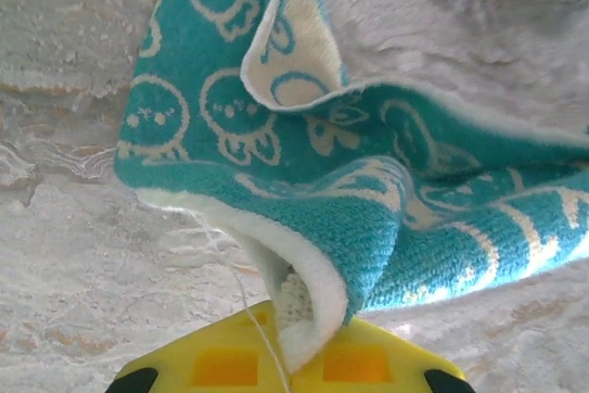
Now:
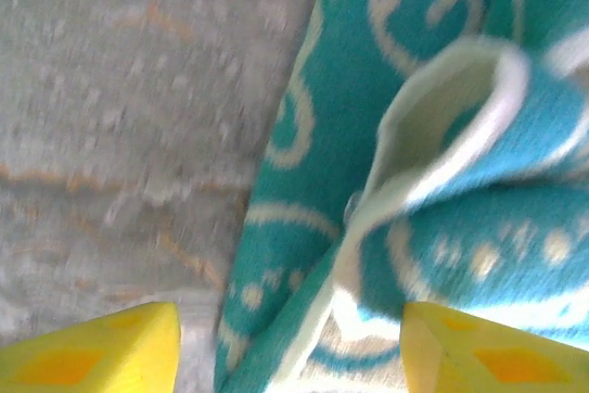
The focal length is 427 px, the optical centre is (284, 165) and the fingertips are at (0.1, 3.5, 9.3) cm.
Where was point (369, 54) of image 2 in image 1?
[188, 8]
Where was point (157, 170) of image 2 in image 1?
[97, 81]
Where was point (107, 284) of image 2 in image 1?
[77, 146]
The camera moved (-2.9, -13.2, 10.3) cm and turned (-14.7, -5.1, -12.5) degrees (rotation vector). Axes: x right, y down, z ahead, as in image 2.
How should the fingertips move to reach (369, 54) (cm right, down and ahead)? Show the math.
In image 1: (188, 8)
Lens distortion: small
Without the rotation = (188, 8) rotated by (14.7, 5.1, 12.5) degrees = (270, -145)
Disparity in y = -145 - 54 = -199 px
Pixels from centre = -145 - 165 = -310 px
Depth = (focal length * move down - pixels from centre * move ahead) / disparity = (427 * (-13.2) - (-310) * 10.3) / (-199) = (-5636.4 - (-3193)) / (-199) = -2443.4 / (-199) = 12.3 cm
Right of the camera = (x - centre x) * depth / focal length = (369 - 284) * 12.3 / 427 = 2.4 cm
Down from the camera = (y - centre y) * depth / focal length = (54 - 165) * 12.3 / 427 = -3.2 cm
From the fingertips = (right, down, depth) - fingertips = (2.4, -3.2, 12.3) - (0.1, 3.5, 9.3) = (2.3, -6.7, 3.0) cm
Is that point where the fingertips would close? no
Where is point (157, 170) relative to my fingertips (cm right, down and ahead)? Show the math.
In image 1: (97, 81)
Lens distortion: small
Without the rotation = (97, 81) rotated by (14.7, 5.1, 12.5) degrees = (161, -74)
Disparity in y = -74 - 170 = -244 px
Pixels from centre = -74 - 165 = -239 px
Depth = (focal length * move down - pixels from centre * move ahead) / disparity = (427 * (-13.2) - (-239) * 10.3) / (-244) = (-5636.4 - (-2461.7)) / (-244) = -3174.7 / (-244) = 13.0 cm
Right of the camera = (x - centre x) * depth / focal length = (157 - 284) * 13.0 / 427 = -3.9 cm
Down from the camera = (y - centre y) * depth / focal length = (170 - 165) * 13.0 / 427 = 0.2 cm
From the fingertips = (right, down, depth) - fingertips = (-3.9, 0.2, 13.0) - (0.1, 3.5, 9.3) = (-4.0, -3.3, 3.7) cm
Is that point where the fingertips would close? no
